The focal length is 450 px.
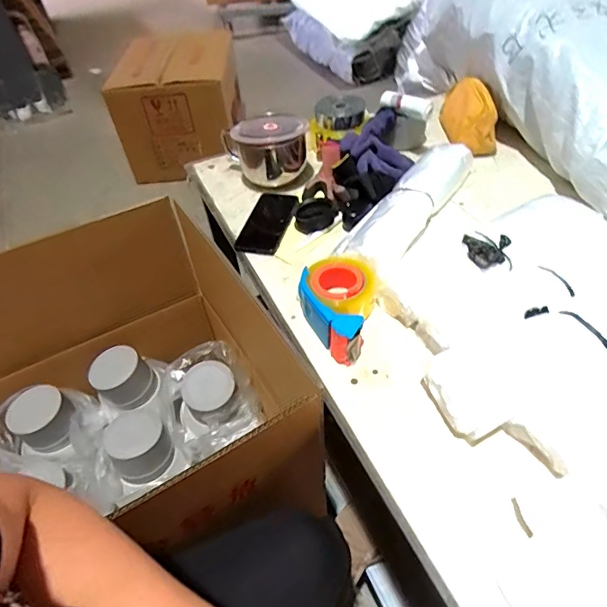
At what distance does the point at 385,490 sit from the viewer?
0.500m

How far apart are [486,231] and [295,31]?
7.549 feet

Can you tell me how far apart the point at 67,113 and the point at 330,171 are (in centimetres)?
209.6

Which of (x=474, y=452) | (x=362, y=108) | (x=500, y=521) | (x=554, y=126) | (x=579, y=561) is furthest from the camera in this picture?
(x=362, y=108)

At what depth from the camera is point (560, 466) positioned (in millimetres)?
475

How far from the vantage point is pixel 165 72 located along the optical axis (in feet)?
5.585

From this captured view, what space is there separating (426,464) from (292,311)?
0.285 m

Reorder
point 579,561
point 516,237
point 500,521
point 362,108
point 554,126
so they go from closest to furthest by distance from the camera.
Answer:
1. point 579,561
2. point 500,521
3. point 516,237
4. point 554,126
5. point 362,108

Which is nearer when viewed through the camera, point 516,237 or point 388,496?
point 388,496

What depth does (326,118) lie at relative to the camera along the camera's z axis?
928mm

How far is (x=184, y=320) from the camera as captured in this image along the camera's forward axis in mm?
1007

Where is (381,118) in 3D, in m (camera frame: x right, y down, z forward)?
(0.151, -0.358, 0.875)

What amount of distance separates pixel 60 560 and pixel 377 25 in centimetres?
239.4

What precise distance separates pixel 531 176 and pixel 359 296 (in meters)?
0.544

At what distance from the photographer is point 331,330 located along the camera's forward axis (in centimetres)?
58.8

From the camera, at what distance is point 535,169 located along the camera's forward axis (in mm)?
929

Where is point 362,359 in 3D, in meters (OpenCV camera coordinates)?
(0.080, 0.076, 0.610)

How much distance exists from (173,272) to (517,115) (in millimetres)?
761

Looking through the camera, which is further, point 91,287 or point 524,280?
point 91,287

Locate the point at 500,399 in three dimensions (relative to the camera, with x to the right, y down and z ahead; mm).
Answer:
(229, 112, 524)

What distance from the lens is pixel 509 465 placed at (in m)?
0.498

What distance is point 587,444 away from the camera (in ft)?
1.593
